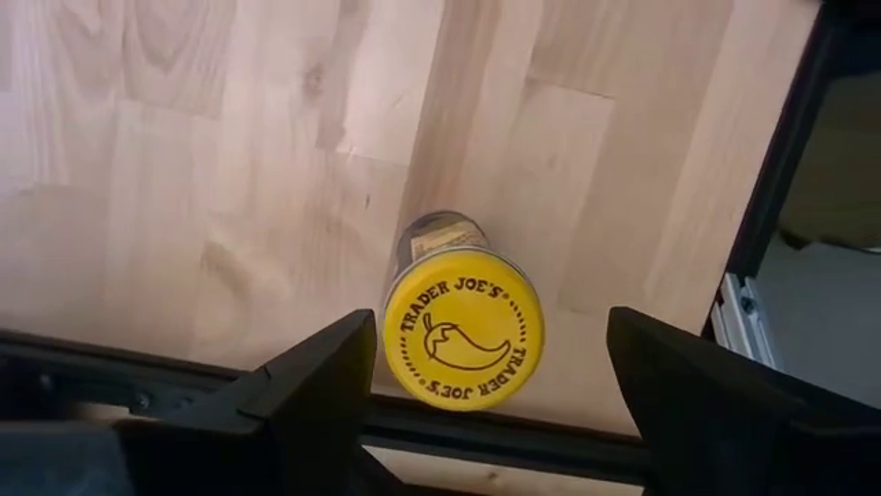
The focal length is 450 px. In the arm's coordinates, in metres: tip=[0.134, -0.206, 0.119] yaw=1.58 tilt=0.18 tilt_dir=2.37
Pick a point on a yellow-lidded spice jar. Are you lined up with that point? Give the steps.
Yellow-lidded spice jar: pixel (460, 328)
Going straight down, the gripper lands at: (470, 302)
Offset right in the picture ≈ -0.003 m
Offset up in the picture ≈ -0.008 m
Picture right, in the arm's axes = (cos(yaw), sin(yaw)) = (cos(1.58), sin(1.58)) = (-0.009, 1.000)
Picture up, in the arm's axes = (-sin(yaw), cos(yaw)) = (-1.000, -0.009)
Move = offset right * picture right + offset up * picture up = -0.003 * (-0.009, 1.000) + (-0.008) * (-1.000, -0.009) = (0.008, -0.003) m
Goal = tip + move = (0.134, -0.206) + (0.008, -0.003) = (0.142, -0.209) m
Distance to move = sqrt(0.008^2 + (-0.003)^2) = 0.009 m
Lined up (within 0.02 m)? 0.009 < 0.02, so yes
